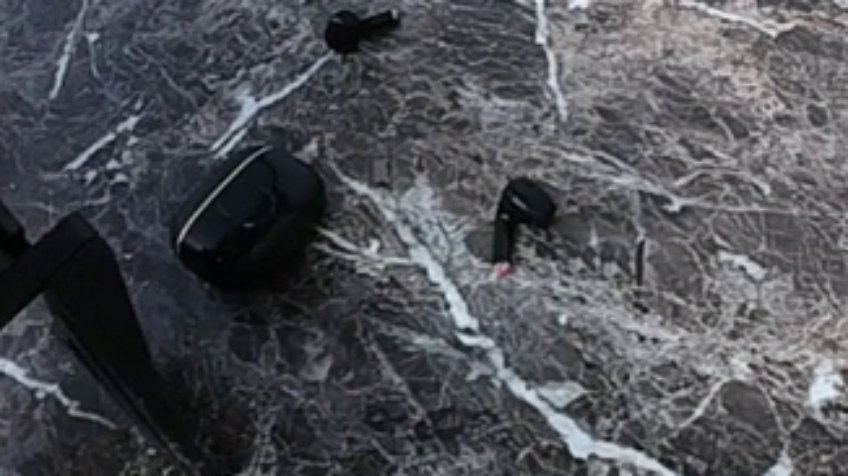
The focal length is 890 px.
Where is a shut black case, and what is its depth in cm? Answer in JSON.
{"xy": [251, 214], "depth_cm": 28.6}
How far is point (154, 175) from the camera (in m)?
0.34
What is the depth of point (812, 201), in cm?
26.7
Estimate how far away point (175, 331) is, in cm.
29.0
